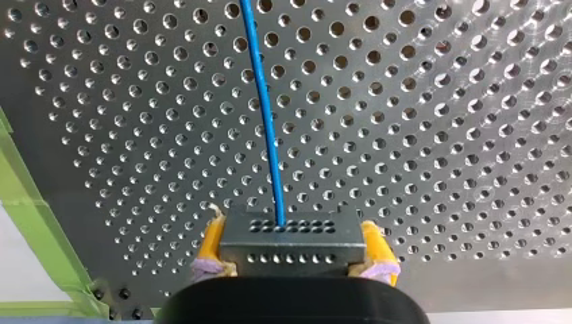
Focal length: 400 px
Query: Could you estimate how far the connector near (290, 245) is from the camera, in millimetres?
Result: Approximately 114 mm
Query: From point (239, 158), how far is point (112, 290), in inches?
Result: Approximately 8.2 in
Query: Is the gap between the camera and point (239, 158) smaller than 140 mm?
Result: No
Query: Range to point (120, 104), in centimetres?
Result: Approximately 28.6 cm
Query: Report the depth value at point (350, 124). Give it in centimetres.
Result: Approximately 27.7 cm
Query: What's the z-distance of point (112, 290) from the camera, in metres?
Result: Approximately 0.400 m
